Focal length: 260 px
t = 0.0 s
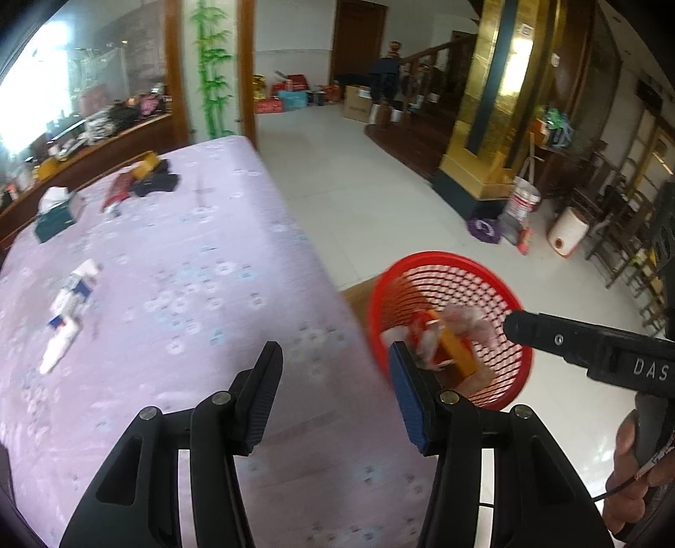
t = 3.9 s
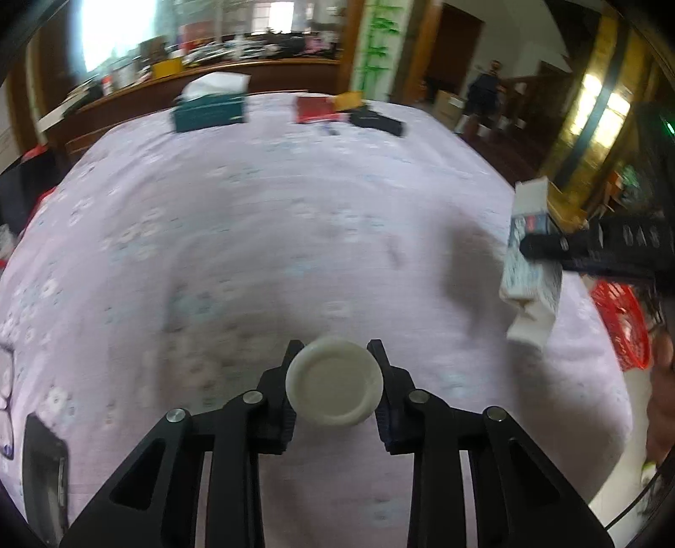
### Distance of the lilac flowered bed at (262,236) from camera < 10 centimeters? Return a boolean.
False

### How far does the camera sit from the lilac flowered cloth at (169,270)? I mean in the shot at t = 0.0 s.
Depth: 30.1 centimeters.

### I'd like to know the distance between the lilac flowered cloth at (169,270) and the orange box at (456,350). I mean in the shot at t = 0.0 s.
It's about 37.9 centimeters.

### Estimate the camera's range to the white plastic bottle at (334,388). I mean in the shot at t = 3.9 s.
Around 7.2 centimeters.

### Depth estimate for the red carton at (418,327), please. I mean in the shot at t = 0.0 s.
Looks like 27.8 centimeters.

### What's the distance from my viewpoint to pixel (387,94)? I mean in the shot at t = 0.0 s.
The camera is 224.1 centimeters from pixel (387,94).

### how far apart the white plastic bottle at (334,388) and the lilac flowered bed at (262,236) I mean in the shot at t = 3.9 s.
About 19.1 centimeters, straight-line.

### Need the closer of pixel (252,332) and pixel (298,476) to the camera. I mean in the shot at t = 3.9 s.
Pixel (298,476) is closer.

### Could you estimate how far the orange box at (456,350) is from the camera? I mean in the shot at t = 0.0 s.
27.0 centimeters.

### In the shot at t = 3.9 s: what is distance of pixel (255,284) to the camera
Close to 20.3 centimeters.

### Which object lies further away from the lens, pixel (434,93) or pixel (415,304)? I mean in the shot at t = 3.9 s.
Pixel (434,93) lies farther out.

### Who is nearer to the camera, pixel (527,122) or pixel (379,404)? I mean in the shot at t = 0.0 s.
I'd say pixel (379,404).

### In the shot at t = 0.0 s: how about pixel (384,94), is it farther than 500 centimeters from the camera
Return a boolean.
False

